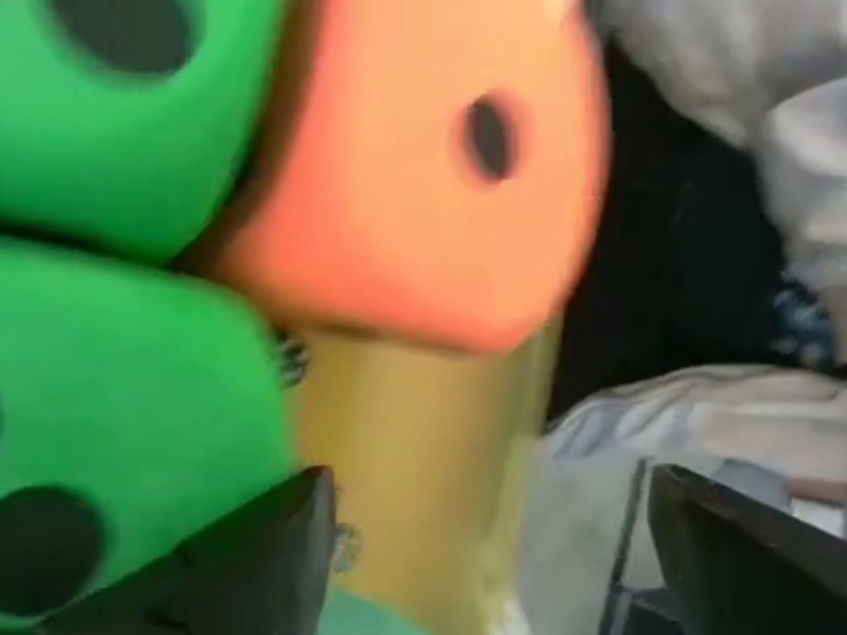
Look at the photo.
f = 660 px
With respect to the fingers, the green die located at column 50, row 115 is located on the left.
